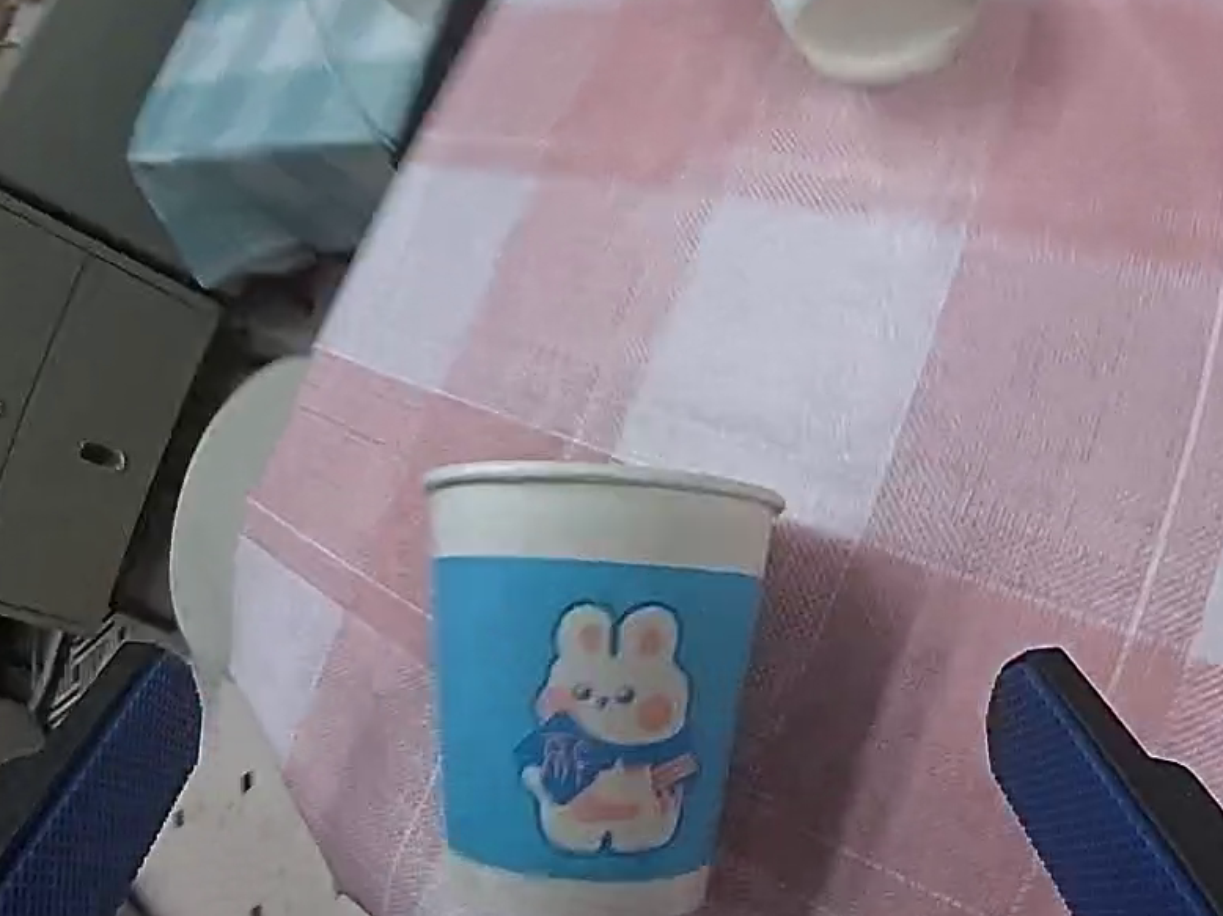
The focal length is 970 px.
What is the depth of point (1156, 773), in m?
0.080
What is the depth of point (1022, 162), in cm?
20.8
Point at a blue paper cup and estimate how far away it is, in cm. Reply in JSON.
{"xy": [596, 594], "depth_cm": 16.3}
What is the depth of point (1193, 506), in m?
0.161
